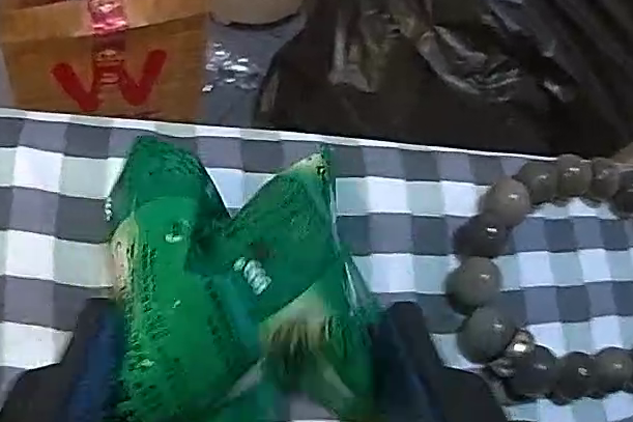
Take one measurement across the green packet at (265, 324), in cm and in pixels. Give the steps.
True size ≈ 4.4 cm
Edge pixels: (125, 321), (369, 327)
Apparent size = sqrt((369 - 125)^2 + (327 - 321)^2) = 244 px
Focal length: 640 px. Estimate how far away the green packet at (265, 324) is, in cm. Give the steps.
Depth = focal length * true size / apparent size = 640 * 4.4 / 244 = 11.5 cm
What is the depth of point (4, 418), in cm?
8.1
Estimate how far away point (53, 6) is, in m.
0.51
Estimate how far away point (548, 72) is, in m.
0.59
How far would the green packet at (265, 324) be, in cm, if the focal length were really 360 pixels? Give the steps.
Depth = focal length * true size / apparent size = 360 * 4.4 / 244 = 6.5 cm
